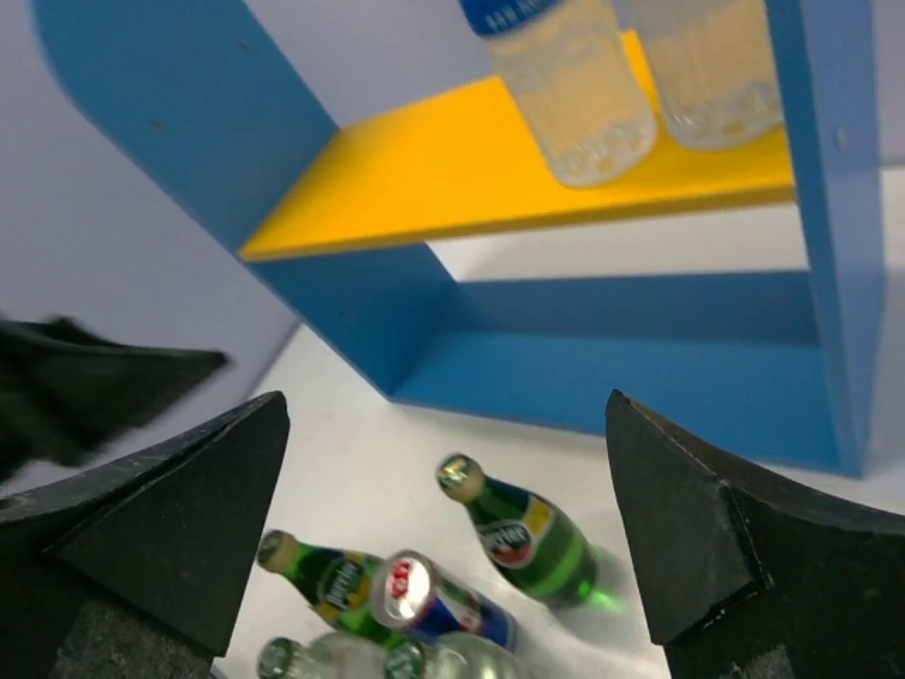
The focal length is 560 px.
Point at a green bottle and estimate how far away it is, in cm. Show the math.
Position in the image: (529, 532)
Edge pixels: (488, 556), (545, 499)
Span in the image = √((545 − 488)² + (556 − 499)²) = 81 px
Physical span ≈ 5.6 cm
Depth = focal length × physical span ÷ span in the image = 560 × 5.6 ÷ 81 = 38.7 cm
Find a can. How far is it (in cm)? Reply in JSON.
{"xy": [433, 601], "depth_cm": 36.9}
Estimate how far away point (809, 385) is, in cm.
44.5
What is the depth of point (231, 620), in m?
0.116
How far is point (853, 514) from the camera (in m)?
0.072
